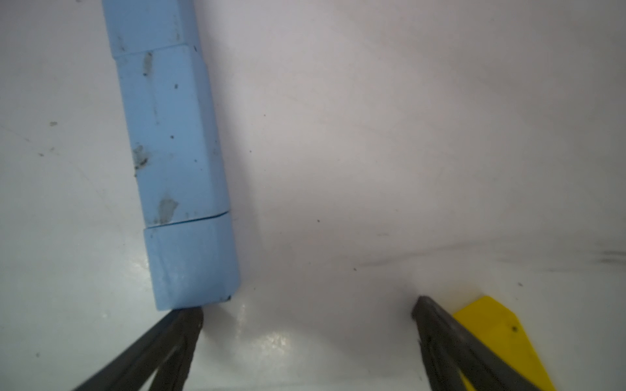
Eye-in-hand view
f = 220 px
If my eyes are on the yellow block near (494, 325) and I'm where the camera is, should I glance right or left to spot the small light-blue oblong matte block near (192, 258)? left
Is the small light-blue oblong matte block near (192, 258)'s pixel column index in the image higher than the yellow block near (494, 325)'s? no
